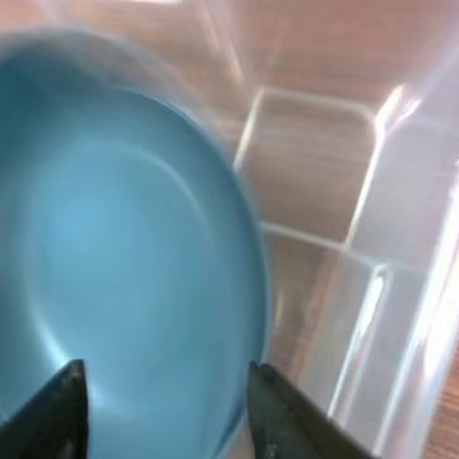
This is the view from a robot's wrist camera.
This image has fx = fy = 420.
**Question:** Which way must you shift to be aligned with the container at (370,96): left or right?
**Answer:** right

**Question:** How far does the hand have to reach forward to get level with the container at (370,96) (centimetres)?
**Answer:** 16.1

